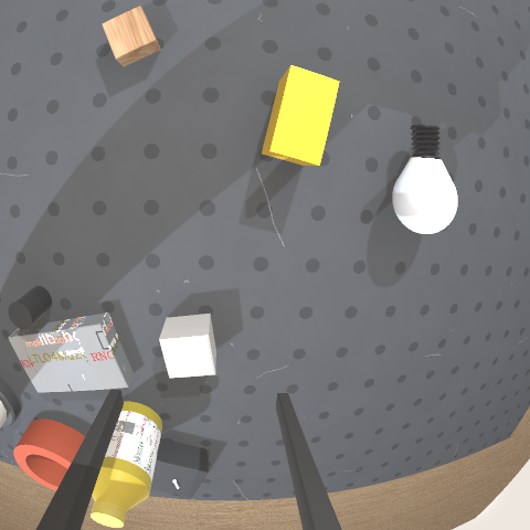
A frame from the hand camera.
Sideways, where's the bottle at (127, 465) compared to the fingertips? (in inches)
left 2.8 inches
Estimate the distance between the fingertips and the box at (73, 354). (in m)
about 0.164 metres
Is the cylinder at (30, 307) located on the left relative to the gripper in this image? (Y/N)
Y
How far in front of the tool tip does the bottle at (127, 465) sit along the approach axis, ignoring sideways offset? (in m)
about 0.042 metres
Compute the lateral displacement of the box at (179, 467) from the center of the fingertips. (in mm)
left 34 millimetres
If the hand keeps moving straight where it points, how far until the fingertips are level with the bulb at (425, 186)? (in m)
about 0.065 metres
